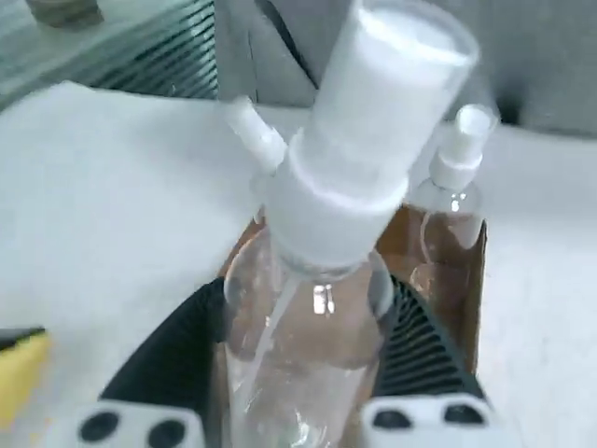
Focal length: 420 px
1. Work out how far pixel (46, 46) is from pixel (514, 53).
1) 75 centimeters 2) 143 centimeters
1)
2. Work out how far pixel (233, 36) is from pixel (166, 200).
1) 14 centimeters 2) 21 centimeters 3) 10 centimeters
2)
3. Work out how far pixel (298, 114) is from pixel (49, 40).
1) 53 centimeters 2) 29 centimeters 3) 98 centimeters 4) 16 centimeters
1)
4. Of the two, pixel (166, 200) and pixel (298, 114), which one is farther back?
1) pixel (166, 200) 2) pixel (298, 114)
2)
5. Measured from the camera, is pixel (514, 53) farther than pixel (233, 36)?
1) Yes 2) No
2)
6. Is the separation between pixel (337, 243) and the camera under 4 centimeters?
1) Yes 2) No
2)
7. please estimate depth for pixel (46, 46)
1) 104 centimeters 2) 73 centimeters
2)
